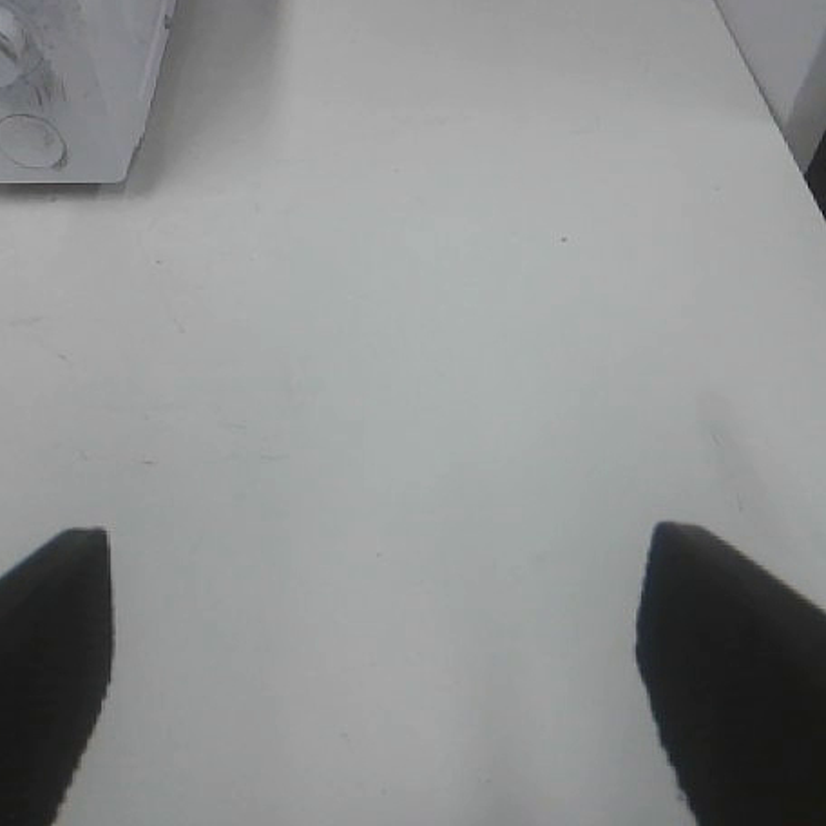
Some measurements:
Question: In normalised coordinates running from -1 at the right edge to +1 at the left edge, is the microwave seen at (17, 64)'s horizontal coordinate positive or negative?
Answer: positive

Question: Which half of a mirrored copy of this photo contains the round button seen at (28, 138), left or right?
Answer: right

